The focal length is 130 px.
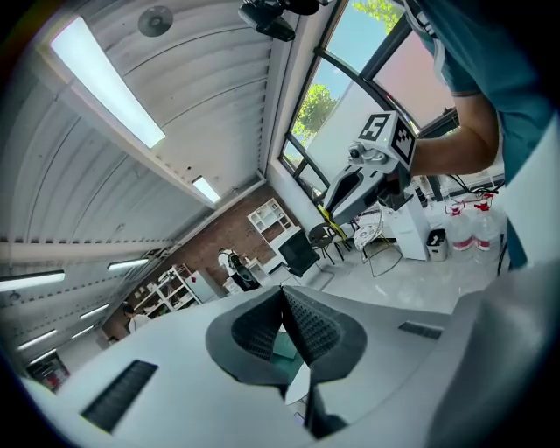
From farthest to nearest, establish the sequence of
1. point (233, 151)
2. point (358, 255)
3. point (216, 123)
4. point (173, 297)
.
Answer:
point (173, 297)
point (233, 151)
point (358, 255)
point (216, 123)

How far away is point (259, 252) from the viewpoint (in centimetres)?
478.8

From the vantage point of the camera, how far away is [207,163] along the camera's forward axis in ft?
8.186

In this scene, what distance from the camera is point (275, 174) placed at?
416.0 centimetres

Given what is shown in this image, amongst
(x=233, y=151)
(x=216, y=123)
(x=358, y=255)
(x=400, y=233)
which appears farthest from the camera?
(x=233, y=151)

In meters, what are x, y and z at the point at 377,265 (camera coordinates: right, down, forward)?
(1.524, 0.712, 1.721)

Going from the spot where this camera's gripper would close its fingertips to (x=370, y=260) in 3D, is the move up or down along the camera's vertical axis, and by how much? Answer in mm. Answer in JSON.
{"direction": "down", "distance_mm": 636}

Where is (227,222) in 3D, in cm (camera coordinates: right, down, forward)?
(-189.0, 10.0, 464.2)

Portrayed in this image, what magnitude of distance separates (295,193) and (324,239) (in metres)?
1.703

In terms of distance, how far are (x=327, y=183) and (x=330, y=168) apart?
15.49 inches

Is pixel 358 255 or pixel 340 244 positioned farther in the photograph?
pixel 340 244

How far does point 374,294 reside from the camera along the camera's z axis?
136.3 cm

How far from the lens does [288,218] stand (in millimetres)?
4934

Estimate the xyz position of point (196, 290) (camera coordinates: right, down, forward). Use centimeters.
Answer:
(-270.5, 231.7, 357.8)

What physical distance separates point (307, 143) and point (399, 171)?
10.018 feet

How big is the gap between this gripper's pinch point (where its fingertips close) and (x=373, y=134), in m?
0.266

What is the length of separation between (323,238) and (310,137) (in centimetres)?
231.1

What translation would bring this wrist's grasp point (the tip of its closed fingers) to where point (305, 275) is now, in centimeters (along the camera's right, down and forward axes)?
(62.4, 128.3, 290.5)

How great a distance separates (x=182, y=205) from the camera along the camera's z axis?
305.8 centimetres

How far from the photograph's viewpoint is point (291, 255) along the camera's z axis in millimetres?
2208

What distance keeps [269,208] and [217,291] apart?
344.5 cm

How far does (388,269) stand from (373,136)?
2093 mm

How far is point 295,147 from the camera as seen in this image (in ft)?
9.617

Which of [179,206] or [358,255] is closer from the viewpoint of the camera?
[358,255]

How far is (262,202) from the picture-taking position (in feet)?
16.281

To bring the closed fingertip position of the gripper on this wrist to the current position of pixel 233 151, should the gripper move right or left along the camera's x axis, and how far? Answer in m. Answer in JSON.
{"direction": "left", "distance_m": 1.082}

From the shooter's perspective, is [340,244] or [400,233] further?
[340,244]
